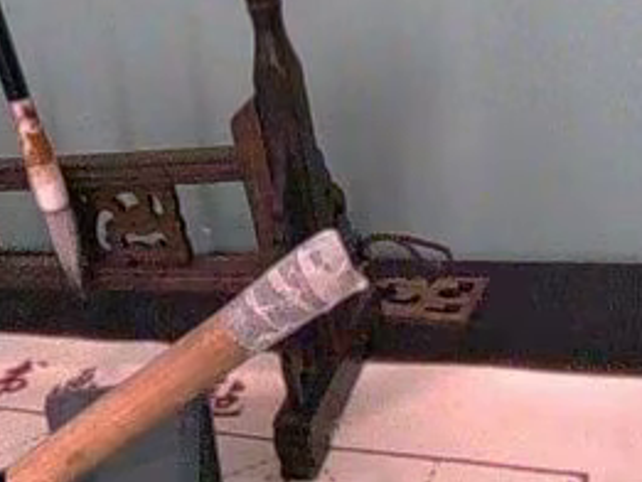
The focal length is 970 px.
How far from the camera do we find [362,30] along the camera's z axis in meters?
0.43

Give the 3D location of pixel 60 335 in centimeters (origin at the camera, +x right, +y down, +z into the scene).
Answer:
(-12.5, 4.5, 46.1)

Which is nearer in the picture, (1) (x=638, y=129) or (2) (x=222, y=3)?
(1) (x=638, y=129)

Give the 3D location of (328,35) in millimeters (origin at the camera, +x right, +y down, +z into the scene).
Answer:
(3, -92, 434)

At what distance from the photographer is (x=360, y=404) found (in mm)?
372

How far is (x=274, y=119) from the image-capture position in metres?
0.33

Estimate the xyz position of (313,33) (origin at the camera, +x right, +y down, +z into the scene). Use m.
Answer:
(-0.004, -0.094, 0.435)

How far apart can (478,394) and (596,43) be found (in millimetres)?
151

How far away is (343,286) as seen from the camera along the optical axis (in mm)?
202

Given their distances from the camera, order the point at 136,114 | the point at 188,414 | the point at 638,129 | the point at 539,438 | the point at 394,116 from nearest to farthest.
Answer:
1. the point at 188,414
2. the point at 539,438
3. the point at 638,129
4. the point at 394,116
5. the point at 136,114

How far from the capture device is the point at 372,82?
1.436ft

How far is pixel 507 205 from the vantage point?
444 millimetres

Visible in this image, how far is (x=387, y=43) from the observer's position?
1.395ft

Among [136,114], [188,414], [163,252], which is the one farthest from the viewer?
[136,114]

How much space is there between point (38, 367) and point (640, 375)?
26.0 centimetres

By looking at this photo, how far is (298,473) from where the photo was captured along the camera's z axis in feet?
1.11

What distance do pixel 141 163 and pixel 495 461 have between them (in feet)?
0.54

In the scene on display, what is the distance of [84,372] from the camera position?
1.403 ft

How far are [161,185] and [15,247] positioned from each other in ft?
0.78

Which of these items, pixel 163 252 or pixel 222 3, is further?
pixel 222 3

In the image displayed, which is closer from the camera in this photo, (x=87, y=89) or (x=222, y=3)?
(x=222, y=3)

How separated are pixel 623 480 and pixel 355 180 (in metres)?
0.20

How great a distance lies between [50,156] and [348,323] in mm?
130
